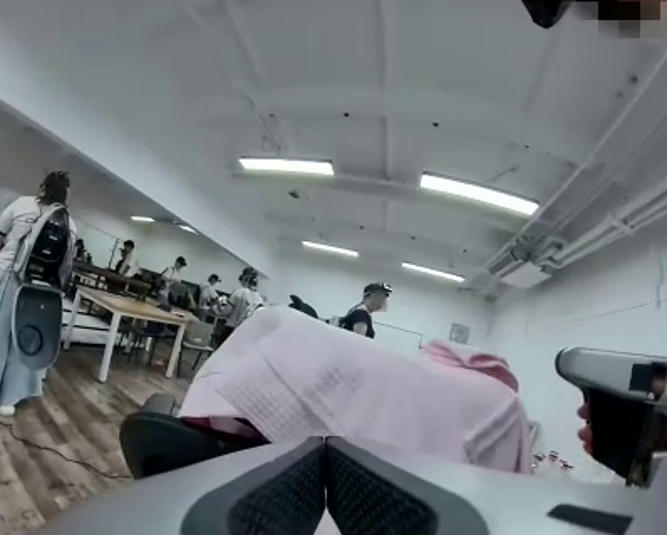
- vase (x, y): Not in the image.
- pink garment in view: Yep.
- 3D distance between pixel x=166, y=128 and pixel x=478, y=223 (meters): 4.82
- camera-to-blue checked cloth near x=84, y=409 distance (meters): Blue checked cloth not visible.
